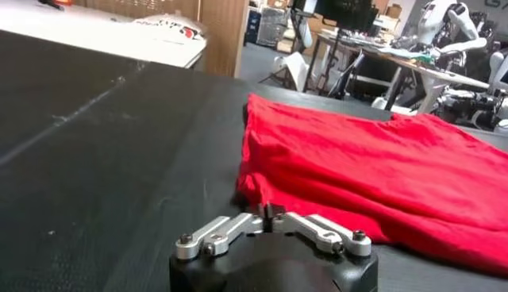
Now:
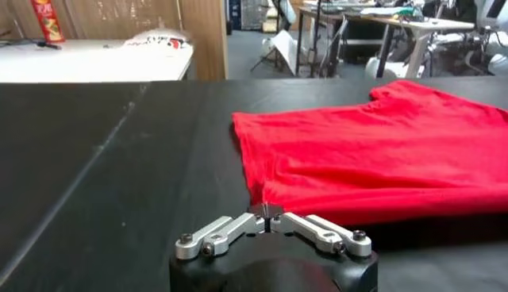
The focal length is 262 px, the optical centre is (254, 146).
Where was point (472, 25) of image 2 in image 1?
[487, 86]
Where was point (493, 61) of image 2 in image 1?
[502, 125]
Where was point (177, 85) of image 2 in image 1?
[181, 71]
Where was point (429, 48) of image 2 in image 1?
[439, 99]
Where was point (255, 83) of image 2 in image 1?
[267, 88]
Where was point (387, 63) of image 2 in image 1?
[393, 106]
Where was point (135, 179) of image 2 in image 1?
[94, 169]
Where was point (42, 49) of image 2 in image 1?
[42, 6]
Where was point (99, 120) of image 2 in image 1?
[76, 87]
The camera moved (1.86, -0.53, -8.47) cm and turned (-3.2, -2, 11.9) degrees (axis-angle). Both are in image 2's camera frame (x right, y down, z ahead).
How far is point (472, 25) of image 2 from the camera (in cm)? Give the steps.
In image 1: (487, 86)
Lens distortion: small
Without the rotation = (487, 86) rotated by (3.2, 2, -11.9) degrees = (489, 18)
Shift in x = 489 - 472 = 17 px
Pixels from centre = 489 - 254 = 235 px
Depth = (focal length * move right - pixels from centre * move ahead) / shift = (262 * 1.86 - 235 * (-8.47)) / 17 = (487.32 - (-1990.45)) / 17 = 2477.77 / 17 = 145.8 cm
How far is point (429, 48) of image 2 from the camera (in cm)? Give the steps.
In image 1: (439, 99)
Lens distortion: small
Without the rotation = (439, 99) rotated by (3.2, 2, -11.9) degrees = (440, 43)
Shift in x = 440 - 429 = 11 px
Pixels from centre = 440 - 254 = 186 px
Depth = (focal length * move right - pixels from centre * move ahead) / shift = (262 * 1.86 - 186 * (-8.47)) / 11 = (487.32 - (-1575.42)) / 11 = 2062.74 / 11 = 187.5 cm
